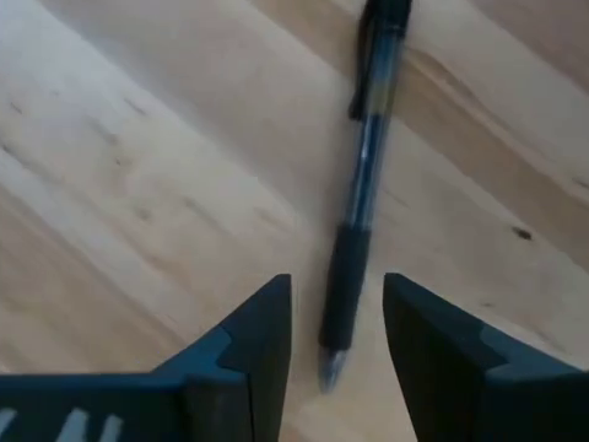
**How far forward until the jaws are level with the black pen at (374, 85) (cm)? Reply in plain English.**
The remaining forward travel before the fingers are even with the black pen at (374, 85) is 3.8 cm.

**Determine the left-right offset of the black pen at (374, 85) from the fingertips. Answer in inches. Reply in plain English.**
The lateral move that lines the hand up with the black pen at (374, 85) is 0.5 in right.

